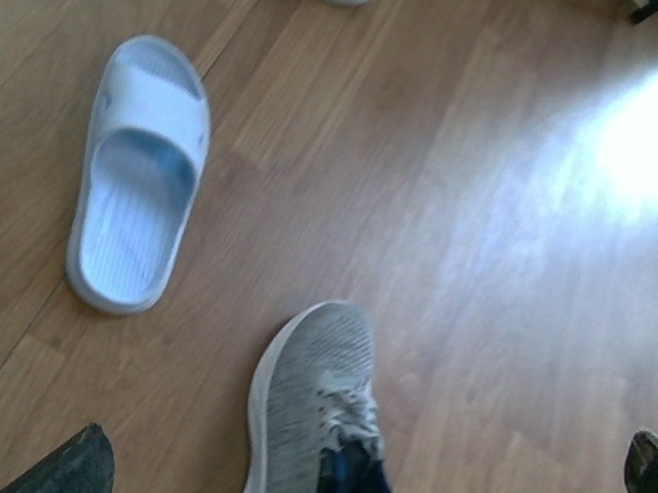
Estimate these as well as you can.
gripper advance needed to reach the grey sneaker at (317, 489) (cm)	24.8
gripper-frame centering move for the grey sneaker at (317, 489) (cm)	left: 0.2, down: 26.1
